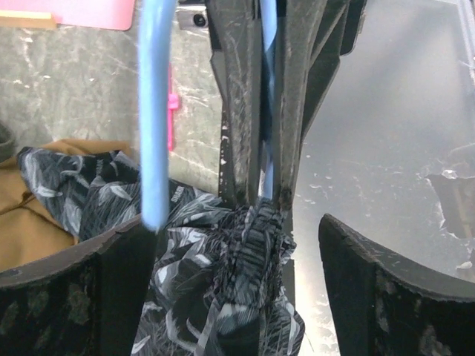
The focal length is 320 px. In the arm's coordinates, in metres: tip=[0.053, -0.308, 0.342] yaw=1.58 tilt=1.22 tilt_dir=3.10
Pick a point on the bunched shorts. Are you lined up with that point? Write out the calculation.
Bunched shorts: at (253, 274)
Where the gripper would land if lowered straight down: (238, 217)
Offset right in the picture: about 0.004 m
Offset up in the picture: about -0.026 m
Picture right, in the arm's axes = (cos(yaw), sin(yaw)) = (cos(1.58), sin(1.58)) = (-0.009, 1.000)
Picture up, in the arm's axes = (-sin(yaw), cos(yaw)) = (-1.000, -0.009)
Move = offset right * picture right + offset up * picture up = 0.004 * (-0.009, 1.000) + (-0.026) * (-1.000, -0.009) = (0.026, 0.004) m
Goal = tip + move = (0.053, -0.308) + (0.026, 0.004) = (0.079, -0.304) m
Length of the move = sqrt(0.026^2 + 0.004^2) = 0.026 m
Lined up (within 0.02 m)? 0.026 >= 0.02, so no
